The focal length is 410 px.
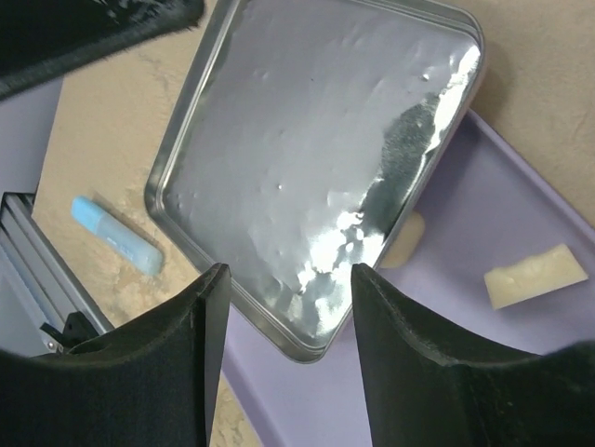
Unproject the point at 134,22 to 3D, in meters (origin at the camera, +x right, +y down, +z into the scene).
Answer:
(-0.039, -0.048, 0.096)

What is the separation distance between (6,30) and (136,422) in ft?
0.277

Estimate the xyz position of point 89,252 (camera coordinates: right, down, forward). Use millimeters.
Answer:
(-202, 28, 388)

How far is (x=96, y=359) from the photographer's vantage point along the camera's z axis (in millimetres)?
62

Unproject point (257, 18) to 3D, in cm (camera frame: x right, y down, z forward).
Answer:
(-2.6, -13.1, 25.9)

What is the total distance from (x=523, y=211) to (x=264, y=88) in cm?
15.6

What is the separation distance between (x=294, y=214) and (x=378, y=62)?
9.0 cm

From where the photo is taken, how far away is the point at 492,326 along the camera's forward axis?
18.7 centimetres

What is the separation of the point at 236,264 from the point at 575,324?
17.8 centimetres

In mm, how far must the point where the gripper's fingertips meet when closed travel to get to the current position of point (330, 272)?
68

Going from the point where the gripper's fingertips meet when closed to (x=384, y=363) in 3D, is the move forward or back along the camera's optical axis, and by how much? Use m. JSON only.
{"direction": "back", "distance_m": 0.053}

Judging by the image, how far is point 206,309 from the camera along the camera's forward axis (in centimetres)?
10.8

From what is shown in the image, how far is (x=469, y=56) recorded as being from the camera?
174mm

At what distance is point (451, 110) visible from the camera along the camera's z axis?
6.95 inches

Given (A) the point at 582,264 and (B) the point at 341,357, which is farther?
(B) the point at 341,357

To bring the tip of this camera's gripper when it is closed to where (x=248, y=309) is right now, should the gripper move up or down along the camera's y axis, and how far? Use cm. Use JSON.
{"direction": "down", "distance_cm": 3.5}

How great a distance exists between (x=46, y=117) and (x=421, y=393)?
523 millimetres

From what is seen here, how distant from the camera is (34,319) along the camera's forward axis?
0.445m

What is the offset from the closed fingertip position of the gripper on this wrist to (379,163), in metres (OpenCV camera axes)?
(0.043, -0.047, 0.050)

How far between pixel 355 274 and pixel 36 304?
0.436m

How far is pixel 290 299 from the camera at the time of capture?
22.2 cm

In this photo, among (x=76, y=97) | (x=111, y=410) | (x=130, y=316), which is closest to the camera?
(x=111, y=410)

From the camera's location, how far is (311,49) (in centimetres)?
22.5

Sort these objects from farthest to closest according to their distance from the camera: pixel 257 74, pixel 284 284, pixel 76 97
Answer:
1. pixel 76 97
2. pixel 257 74
3. pixel 284 284

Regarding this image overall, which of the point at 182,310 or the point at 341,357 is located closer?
the point at 182,310

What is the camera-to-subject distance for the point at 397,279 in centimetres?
21.2

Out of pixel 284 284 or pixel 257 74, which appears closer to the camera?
pixel 284 284
